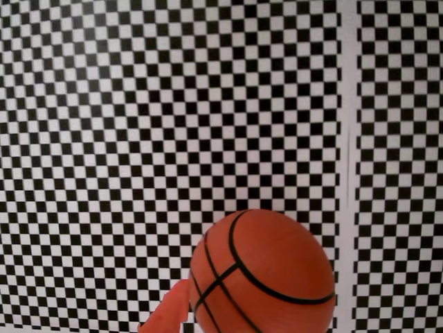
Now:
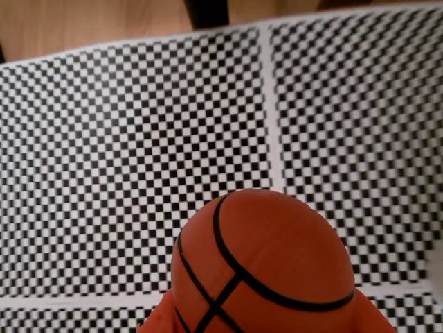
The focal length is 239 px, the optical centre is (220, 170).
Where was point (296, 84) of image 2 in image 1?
[396, 55]
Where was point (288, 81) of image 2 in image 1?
[384, 49]
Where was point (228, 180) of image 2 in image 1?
[274, 196]
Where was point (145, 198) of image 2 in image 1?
[153, 213]
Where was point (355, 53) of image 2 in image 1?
out of view
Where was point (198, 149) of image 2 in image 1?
[232, 148]
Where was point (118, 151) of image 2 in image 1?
[112, 143]
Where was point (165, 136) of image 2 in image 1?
[184, 125]
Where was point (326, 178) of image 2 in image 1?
[417, 204]
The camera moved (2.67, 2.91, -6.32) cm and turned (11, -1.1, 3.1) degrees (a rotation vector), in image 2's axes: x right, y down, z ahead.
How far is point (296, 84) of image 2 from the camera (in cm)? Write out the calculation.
Same point in image 1: (396, 55)
Lens distortion: small
Without the rotation = (396, 55) rotated by (-11, 1.1, -3.1) degrees = (385, 98)
Parallax in x = 385 − 296 = 89 px
Pixels from centre = 385 − 220 = 165 px
Depth = (focal length × move right − pixels from centre × move ahead) / parallax = (239 × 2.67 − 165 × (-6.32)) / 89 = (638.13 − (-1042.8)) / 89 = 1680.93 / 89 = 18.9 cm
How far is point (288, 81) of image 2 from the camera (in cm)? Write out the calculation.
Same point in image 1: (384, 49)
Lens distortion: small
Without the rotation = (384, 49) rotated by (-11, 1.1, -3.1) degrees = (373, 93)
Parallax in x = 373 − 288 = 85 px
Pixels from centre = 373 − 220 = 153 px
Depth = (focal length × move right − pixels from centre × move ahead) / parallax = (239 × 2.67 − 153 × (-6.32)) / 85 = (638.13 − (-966.96)) / 85 = 1605.09 / 85 = 18.9 cm
